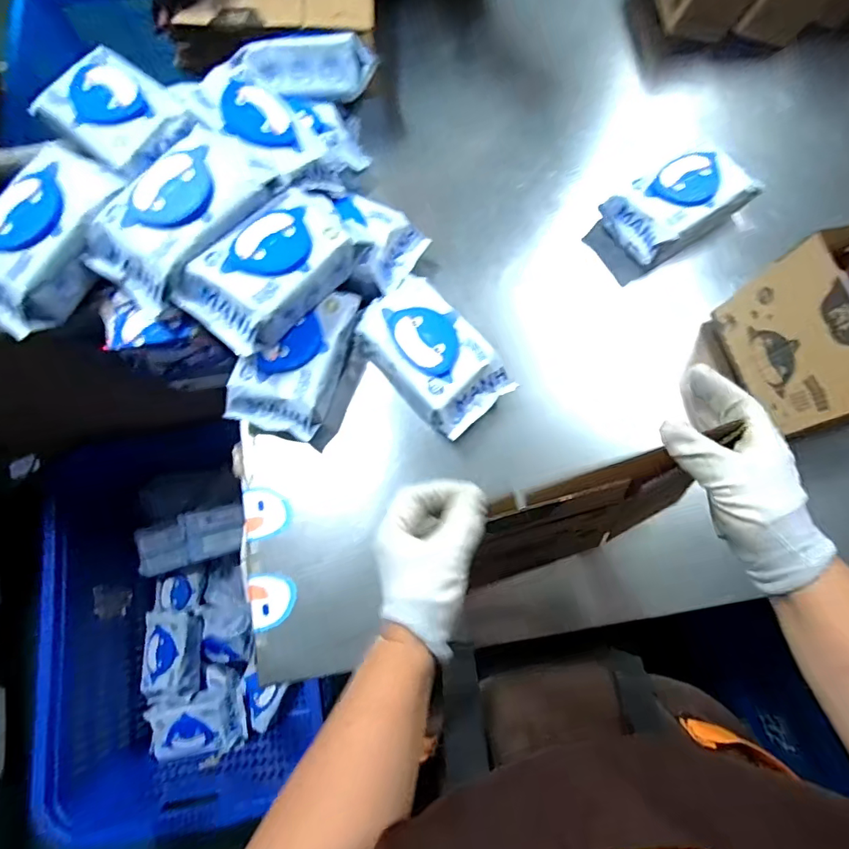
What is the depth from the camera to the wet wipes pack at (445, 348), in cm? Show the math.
Edges: (376, 299), (482, 417)
True span across the view ≈ 20.2 cm
Apparent span = √((482 - 376)² + (417 - 299)²) = 159 px
Focal length ≈ 490 px
Depth = focal length · true span / apparent span = 490 · 20.2 / 159 = 62.3 cm
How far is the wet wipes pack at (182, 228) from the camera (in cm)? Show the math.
Edges: (240, 146), (109, 281)
True span across the view ≈ 20.9 cm
Apparent span = √((240 - 109)² + (281 - 146)²) = 188 px
Depth = focal length · true span / apparent span = 490 · 20.9 / 188 = 54.5 cm
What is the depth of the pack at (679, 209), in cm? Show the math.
Edges: (616, 244), (735, 162)
True span across the view ≈ 20.0 cm
Apparent span = √((735 - 616)² + (244 - 162)²) = 145 px
Depth = focal length · true span / apparent span = 490 · 20.0 / 145 = 67.6 cm
